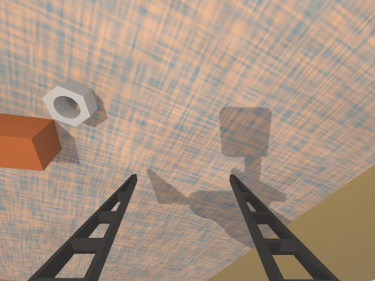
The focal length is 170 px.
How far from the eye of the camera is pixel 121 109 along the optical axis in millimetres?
127

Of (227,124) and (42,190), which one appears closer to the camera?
(227,124)

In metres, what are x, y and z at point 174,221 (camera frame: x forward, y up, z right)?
(0.224, -0.102, -0.018)

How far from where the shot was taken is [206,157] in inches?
6.39

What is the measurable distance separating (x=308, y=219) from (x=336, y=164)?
198.1cm

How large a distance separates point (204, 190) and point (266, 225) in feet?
0.395

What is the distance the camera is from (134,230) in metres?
0.231

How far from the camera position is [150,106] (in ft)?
0.417

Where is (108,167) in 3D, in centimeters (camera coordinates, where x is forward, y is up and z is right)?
(16.2, -2.5, -7.5)

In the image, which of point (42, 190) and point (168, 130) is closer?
point (168, 130)

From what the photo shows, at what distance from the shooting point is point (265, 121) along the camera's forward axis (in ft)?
0.468

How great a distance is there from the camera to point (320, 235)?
1942 millimetres

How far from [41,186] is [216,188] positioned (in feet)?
0.591

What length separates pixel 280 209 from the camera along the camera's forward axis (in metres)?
0.224

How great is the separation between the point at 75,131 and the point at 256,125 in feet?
0.488

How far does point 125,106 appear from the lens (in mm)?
126

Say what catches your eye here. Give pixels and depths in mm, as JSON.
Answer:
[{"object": "block", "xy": [10, 141], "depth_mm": 108}, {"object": "nut", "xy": [64, 109], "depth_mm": 117}]
